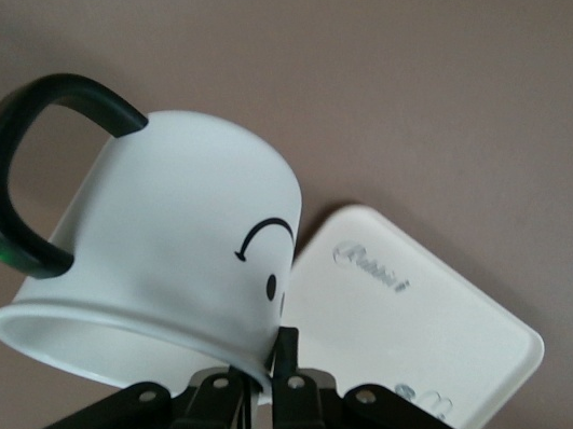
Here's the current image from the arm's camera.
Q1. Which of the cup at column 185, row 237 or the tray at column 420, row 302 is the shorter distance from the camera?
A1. cup

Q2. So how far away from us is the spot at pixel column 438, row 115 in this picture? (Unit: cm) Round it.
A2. 38

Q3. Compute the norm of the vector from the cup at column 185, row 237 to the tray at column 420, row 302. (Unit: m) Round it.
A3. 0.36

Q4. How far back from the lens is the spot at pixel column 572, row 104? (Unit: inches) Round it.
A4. 15

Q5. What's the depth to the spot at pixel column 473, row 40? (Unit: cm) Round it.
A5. 36

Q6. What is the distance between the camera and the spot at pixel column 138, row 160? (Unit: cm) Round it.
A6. 12

